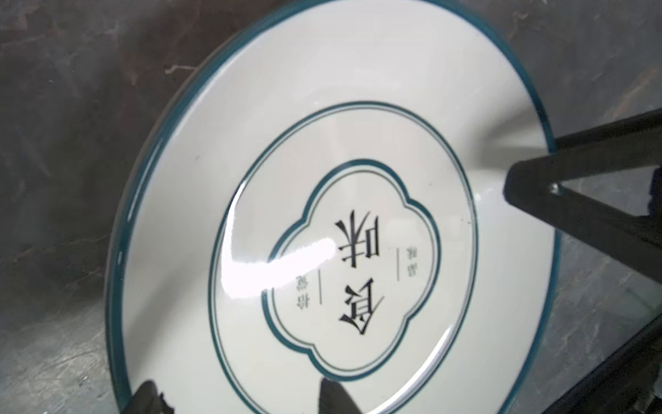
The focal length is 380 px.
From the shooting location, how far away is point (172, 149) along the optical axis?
0.334 feet

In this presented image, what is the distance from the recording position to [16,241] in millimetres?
104

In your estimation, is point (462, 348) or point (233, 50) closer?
point (233, 50)

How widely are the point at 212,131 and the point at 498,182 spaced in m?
0.139

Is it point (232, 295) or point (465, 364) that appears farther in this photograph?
point (465, 364)

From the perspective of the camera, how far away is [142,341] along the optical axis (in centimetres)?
10.9

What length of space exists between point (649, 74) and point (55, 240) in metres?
0.350

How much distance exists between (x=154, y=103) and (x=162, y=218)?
0.042m

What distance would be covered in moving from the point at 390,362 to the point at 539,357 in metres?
0.137

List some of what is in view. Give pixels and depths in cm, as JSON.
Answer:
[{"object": "plate", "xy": [332, 257], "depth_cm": 16.1}]

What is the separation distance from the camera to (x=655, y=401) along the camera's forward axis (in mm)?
333

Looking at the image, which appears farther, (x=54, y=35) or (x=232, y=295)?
(x=232, y=295)

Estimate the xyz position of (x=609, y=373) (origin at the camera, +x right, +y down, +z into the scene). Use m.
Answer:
(0.182, 0.104, 0.320)

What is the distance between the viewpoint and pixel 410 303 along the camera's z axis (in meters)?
0.186

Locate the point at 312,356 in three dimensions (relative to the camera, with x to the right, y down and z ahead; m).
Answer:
(-0.010, 0.056, 0.162)

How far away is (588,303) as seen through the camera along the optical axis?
0.297 meters

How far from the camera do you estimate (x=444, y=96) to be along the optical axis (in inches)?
6.61

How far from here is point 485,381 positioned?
203 millimetres
